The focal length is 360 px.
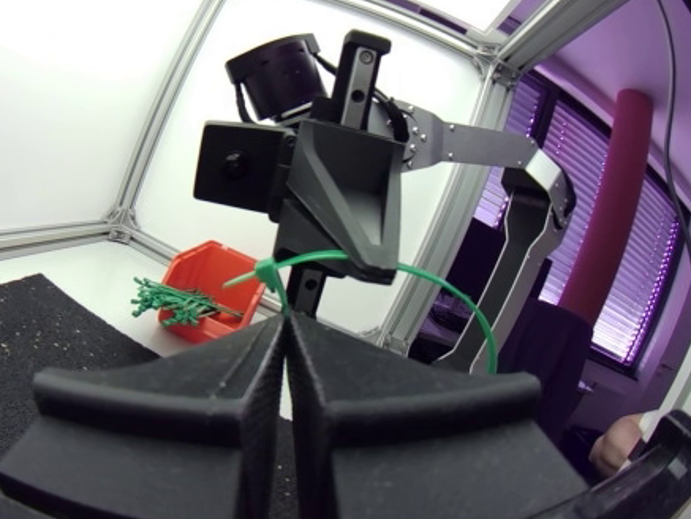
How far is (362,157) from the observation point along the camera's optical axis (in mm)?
152

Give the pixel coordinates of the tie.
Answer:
(429, 279)

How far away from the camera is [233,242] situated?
2.618ft

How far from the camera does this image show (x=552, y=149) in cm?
241.7

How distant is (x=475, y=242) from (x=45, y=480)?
188.4 cm

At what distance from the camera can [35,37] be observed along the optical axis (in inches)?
11.79

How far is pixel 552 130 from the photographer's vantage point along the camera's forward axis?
94.11 inches

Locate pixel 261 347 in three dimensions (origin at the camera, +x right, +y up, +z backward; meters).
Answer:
(-0.017, -0.019, -0.073)

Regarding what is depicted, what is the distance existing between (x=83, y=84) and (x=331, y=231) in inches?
25.65

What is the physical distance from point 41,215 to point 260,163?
62.0cm

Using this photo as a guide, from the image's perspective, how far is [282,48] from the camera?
200mm

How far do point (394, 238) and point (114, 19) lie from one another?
69.0cm

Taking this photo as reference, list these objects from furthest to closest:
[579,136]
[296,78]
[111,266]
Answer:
[579,136], [111,266], [296,78]

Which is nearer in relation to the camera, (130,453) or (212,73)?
(130,453)

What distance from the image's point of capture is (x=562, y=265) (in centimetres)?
252.7

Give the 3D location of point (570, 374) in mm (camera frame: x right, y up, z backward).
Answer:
(758, -389, -982)

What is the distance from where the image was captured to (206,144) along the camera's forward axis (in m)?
0.170

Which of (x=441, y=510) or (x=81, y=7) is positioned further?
(x=81, y=7)
